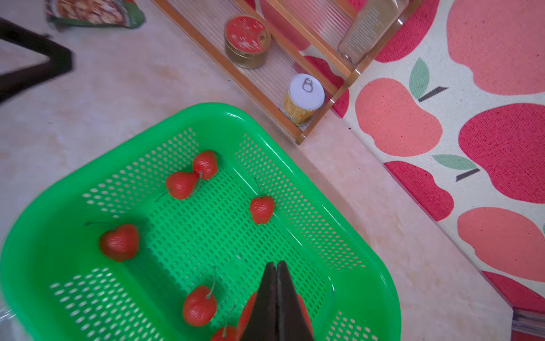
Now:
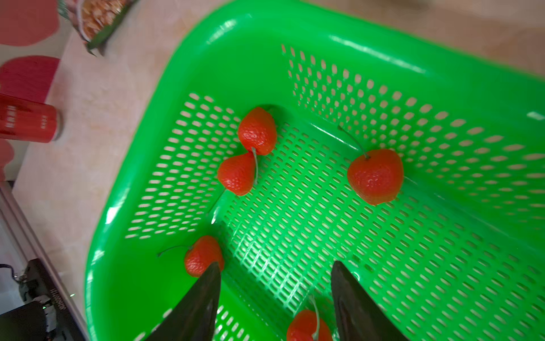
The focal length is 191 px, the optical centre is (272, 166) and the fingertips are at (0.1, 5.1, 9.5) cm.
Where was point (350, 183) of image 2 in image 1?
[249, 210]
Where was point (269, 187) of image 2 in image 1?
[198, 201]
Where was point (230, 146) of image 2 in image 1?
[182, 164]
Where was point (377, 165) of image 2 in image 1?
[264, 201]
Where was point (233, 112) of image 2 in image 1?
[198, 146]
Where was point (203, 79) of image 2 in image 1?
[199, 124]
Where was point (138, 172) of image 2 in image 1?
[125, 157]
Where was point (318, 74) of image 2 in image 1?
[254, 152]
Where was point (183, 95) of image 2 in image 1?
[186, 126]
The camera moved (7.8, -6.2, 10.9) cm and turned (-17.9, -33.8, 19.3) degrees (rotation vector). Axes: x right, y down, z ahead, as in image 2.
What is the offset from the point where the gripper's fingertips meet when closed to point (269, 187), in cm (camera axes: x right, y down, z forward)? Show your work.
Same point in image 1: (198, 201)
Lens distortion: small
Corrected for the turn = (198, 201) rotated by (17.9, 33.8, -19.3) degrees = (319, 142)
Disparity in x = 319 − 269 = 50 px
Pixels from centre = 319 − 272 = 47 px
Depth = (focal length × move right − pixels from centre × move ahead) / disparity = (191 × 7.8 − 47 × 10.9) / 50 = (1489.8 − 512.3) / 50 = 977.5 / 50 = 19.6 cm
Right of the camera ≈ -0.3 cm
Down from the camera ≈ 2.0 cm
Offset = (right, down, depth) − fingertips = (-0.3, 2.0, 19.6) − (0.1, 5.1, 9.5) = (-0.4, -3.1, 10.1) cm
Would the fingertips close on that exact spot? no
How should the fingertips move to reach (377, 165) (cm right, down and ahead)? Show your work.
Same point in image 1: (264, 201)
Lens distortion: small, but non-square pixels can throw off triangulation
Estimated depth ≈ 14.6 cm
Right of the camera = (x − centre x) × depth / focal length = (377 − 272) × 14.6 / 191 = 8.0 cm
Down from the camera = (y − centre y) × depth / focal length = (165 − 166) × 14.6 / 191 = -0.1 cm
Offset = (right, down, depth) − fingertips = (8.0, -0.1, 14.6) − (0.1, 5.1, 9.5) = (7.9, -5.2, 5.1) cm
Would the fingertips close on that exact spot? no
